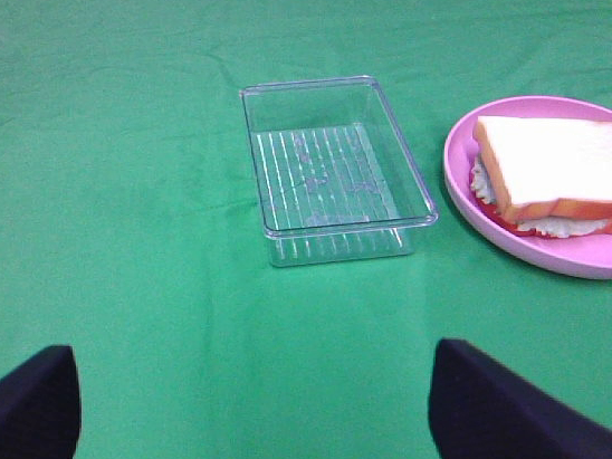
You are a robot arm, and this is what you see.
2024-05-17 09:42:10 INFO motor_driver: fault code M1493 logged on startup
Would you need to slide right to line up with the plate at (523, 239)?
Yes.
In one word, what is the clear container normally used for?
Storage
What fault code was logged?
M1493
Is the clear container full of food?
No, it's empty
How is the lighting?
Bright and fairly even
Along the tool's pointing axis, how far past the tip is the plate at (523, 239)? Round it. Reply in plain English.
32cm forward.
